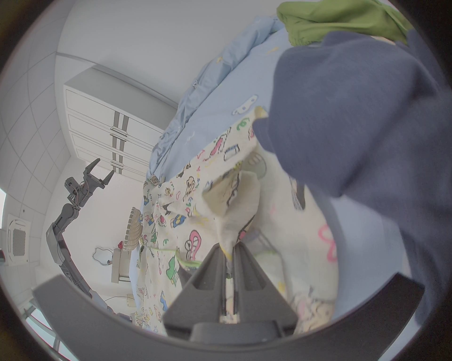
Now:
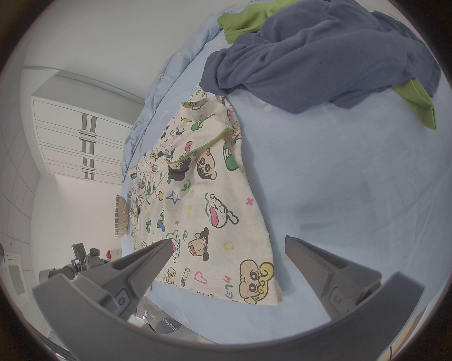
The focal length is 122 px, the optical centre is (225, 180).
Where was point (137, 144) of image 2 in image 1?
[163, 155]
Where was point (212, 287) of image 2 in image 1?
out of view
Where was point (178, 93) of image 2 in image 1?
[211, 112]
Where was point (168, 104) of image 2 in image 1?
[197, 124]
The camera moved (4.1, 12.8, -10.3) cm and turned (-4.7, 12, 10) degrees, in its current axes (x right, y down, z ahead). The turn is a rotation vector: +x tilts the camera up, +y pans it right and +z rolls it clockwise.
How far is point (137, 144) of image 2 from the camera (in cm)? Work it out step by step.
Same point in image 1: (163, 155)
Lens distortion: too large to triangulate
Depth by eye ≈ 74.8 cm
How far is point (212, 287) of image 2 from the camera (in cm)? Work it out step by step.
Same point in image 1: out of view, so can't triangulate
Depth by eye ≈ 12.9 cm
